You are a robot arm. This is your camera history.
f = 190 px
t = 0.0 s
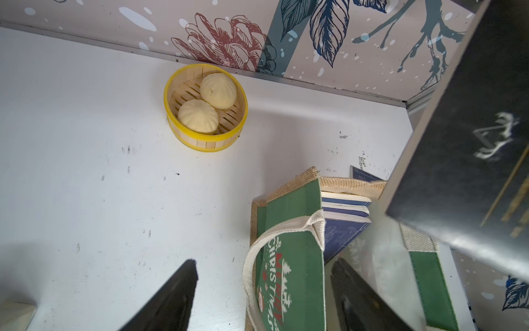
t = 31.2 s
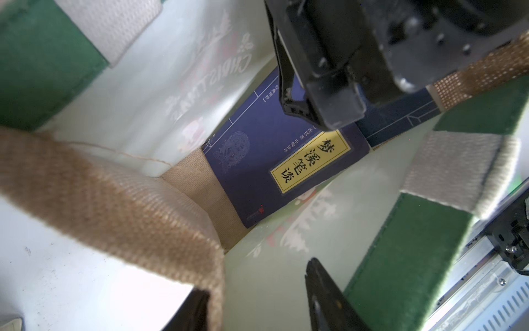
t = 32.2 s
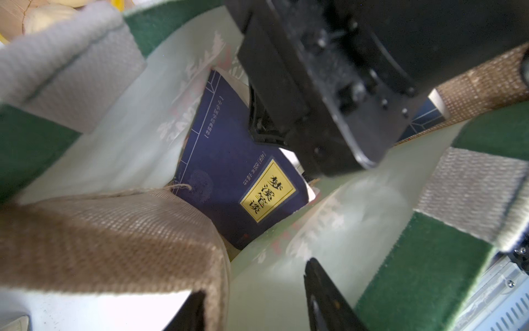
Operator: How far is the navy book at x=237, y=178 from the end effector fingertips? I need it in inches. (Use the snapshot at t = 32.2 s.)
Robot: 4.0 inches.
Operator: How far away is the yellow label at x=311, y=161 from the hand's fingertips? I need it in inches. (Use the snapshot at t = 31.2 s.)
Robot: 6.3 inches.
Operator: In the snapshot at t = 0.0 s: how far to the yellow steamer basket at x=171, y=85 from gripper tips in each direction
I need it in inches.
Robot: 7.1 inches left / 1.9 inches up / 13.0 inches forward.
